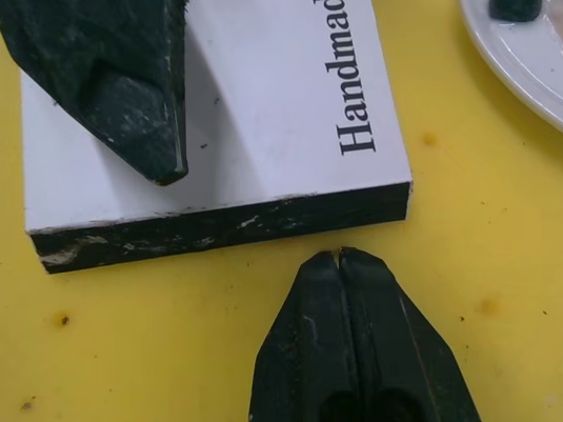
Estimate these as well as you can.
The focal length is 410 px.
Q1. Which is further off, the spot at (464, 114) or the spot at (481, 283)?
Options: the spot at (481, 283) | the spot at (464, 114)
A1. the spot at (464, 114)

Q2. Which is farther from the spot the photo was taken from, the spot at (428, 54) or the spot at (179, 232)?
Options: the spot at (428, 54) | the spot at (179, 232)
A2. the spot at (428, 54)

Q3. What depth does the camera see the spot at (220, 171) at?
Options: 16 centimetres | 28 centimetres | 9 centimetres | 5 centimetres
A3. 9 centimetres

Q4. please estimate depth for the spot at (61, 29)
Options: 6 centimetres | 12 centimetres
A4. 6 centimetres

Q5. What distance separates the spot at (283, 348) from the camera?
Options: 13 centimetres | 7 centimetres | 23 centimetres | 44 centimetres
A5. 7 centimetres

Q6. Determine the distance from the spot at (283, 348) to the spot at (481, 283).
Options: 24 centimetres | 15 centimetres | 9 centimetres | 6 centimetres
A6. 6 centimetres

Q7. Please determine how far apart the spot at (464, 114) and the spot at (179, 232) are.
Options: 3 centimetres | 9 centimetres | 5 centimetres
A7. 9 centimetres

